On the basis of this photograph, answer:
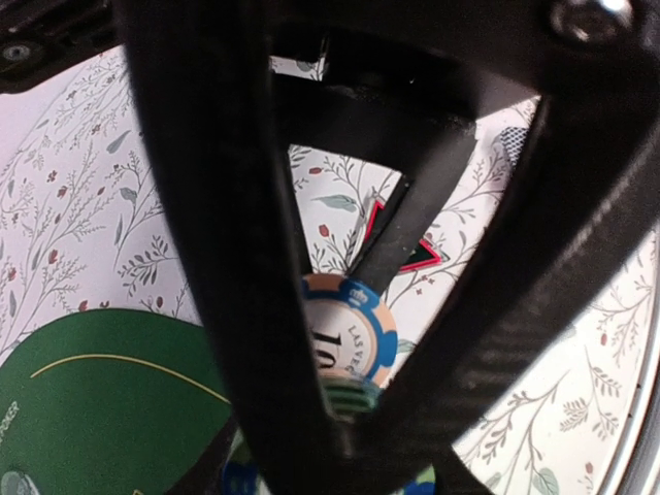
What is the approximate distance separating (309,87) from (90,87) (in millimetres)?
447

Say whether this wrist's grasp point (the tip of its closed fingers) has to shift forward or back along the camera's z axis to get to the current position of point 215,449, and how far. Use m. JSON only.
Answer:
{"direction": "back", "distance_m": 0.026}

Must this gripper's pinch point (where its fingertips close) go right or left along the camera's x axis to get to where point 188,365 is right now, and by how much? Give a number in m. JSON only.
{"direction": "left", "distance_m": 0.093}

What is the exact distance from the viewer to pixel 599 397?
0.549 ft

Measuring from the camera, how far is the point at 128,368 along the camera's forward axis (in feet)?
0.704

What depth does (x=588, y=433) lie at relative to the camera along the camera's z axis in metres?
0.160

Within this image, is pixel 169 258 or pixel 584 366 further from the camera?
pixel 169 258

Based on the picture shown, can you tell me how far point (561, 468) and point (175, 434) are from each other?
0.250 meters

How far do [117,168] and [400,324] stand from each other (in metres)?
0.285

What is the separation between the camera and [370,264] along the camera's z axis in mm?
94

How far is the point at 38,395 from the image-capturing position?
212mm

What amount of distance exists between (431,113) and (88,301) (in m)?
0.286

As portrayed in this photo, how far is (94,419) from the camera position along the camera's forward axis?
7.93 inches

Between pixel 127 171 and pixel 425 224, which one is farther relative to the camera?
pixel 127 171

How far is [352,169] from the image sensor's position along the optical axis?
0.827 feet

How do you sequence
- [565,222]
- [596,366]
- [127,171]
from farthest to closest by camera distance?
[127,171], [596,366], [565,222]

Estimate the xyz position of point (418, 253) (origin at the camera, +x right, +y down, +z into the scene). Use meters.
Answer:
(0.058, 0.006, 0.220)

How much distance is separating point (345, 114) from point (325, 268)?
0.501 feet

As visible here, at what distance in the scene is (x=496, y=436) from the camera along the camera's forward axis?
17.2 centimetres

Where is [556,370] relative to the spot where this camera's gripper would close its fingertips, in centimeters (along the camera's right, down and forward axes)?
(14.4, 2.9, 8.6)

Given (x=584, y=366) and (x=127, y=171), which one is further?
(x=127, y=171)

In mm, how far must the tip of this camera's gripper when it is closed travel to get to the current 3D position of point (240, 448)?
31

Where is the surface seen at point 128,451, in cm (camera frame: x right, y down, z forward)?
(-14.1, 14.7, 19.1)

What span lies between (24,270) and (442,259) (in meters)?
0.385

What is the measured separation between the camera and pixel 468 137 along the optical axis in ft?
0.283

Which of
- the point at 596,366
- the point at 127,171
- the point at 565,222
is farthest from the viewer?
the point at 127,171

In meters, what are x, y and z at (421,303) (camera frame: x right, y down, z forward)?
(0.057, 0.037, 0.209)
